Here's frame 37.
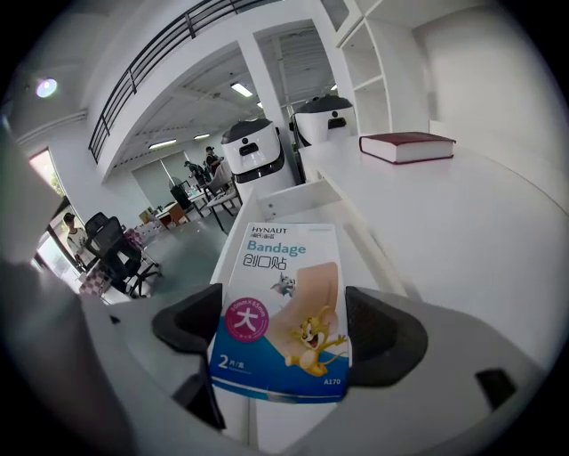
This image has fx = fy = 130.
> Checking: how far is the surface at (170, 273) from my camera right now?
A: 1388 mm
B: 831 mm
A
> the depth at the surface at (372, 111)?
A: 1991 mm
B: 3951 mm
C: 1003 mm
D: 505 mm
D
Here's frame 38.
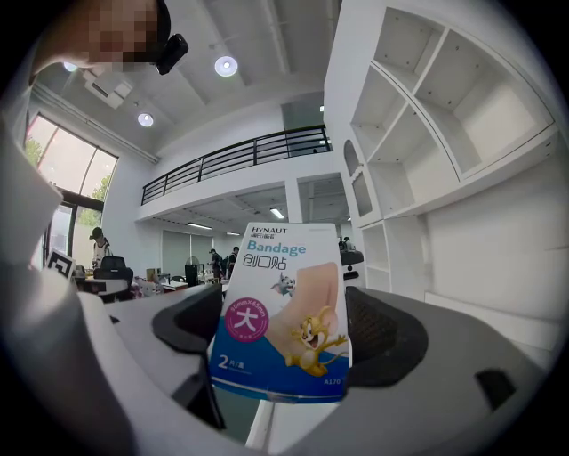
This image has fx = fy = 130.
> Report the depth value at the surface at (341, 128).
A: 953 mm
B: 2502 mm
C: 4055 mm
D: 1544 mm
D
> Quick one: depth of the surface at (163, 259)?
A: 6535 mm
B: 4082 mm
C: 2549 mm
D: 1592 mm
B
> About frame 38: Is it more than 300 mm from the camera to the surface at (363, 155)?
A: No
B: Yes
B
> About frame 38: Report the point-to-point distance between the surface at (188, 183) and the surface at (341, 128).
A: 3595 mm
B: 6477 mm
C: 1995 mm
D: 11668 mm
A
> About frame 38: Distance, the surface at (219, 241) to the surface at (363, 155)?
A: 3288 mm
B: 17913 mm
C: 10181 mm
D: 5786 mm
D
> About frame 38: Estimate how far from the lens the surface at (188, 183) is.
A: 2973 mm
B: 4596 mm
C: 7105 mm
A
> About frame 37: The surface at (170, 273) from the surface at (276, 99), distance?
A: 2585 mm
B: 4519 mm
A
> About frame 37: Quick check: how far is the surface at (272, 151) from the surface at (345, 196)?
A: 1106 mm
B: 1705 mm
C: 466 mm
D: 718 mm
A
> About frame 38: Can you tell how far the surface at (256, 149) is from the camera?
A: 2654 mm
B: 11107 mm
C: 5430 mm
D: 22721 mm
A
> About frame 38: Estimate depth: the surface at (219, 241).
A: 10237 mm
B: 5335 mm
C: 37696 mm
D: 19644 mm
B
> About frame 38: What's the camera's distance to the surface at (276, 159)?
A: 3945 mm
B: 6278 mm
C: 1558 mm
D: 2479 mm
D
